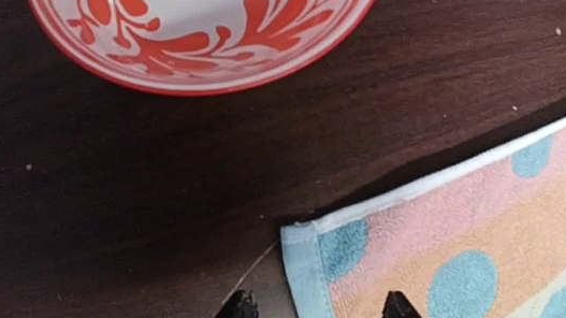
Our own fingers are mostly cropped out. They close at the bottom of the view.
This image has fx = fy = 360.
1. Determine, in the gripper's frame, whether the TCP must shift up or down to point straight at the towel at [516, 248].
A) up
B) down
B) down
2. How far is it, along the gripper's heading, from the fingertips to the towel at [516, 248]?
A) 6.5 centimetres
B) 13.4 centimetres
A) 6.5 centimetres
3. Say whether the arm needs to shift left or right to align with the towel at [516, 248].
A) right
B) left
A) right
